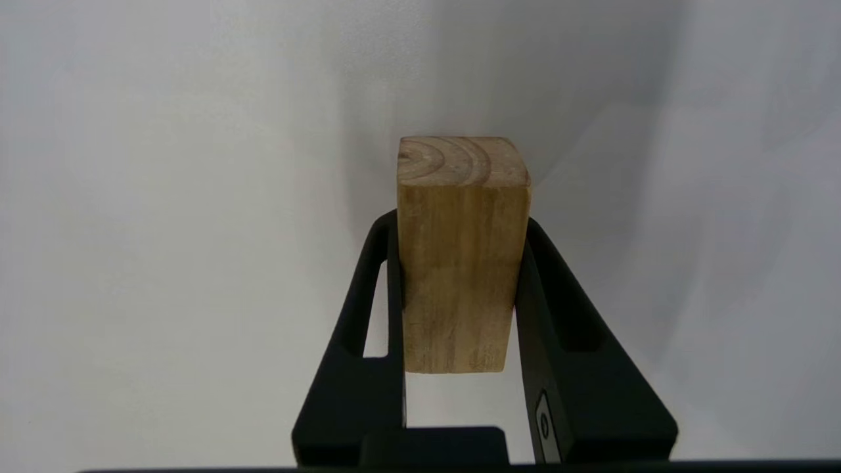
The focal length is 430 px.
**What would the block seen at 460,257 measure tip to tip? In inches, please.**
2.7

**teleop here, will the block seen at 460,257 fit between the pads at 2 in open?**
yes

